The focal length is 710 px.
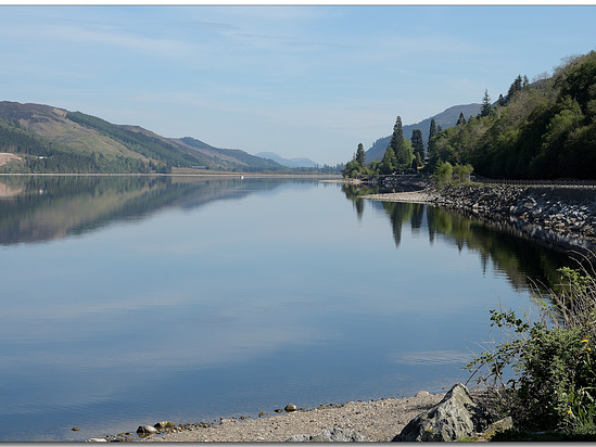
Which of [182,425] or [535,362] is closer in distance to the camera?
[535,362]

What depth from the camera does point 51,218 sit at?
68827 millimetres

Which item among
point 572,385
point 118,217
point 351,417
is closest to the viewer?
point 572,385

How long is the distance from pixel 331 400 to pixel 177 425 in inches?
160

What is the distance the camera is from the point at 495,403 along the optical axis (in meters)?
12.9

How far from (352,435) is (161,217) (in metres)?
67.1

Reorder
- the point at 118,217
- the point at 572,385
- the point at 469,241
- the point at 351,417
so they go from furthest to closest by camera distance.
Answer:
1. the point at 118,217
2. the point at 469,241
3. the point at 351,417
4. the point at 572,385

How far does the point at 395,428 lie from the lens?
46.3 ft

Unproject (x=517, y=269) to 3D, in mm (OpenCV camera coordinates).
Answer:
(12135, 2555, 39479)

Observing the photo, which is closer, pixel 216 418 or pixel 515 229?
pixel 216 418

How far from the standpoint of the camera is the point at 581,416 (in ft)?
36.3

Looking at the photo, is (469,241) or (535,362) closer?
(535,362)

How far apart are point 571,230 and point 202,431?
49628 mm

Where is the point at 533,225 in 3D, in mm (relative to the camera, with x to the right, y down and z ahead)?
(21710, 150, 65778)

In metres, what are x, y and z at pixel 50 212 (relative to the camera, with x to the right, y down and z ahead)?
(-27.10, -1.25, 77.02)

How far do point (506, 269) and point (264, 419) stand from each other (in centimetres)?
2663

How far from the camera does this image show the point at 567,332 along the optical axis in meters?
12.1

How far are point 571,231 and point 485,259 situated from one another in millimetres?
17536

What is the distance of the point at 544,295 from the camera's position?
103 ft

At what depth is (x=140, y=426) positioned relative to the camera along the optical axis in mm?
15502

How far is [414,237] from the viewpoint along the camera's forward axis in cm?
5790

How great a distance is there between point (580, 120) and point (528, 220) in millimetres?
15991

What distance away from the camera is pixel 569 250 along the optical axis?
1831 inches
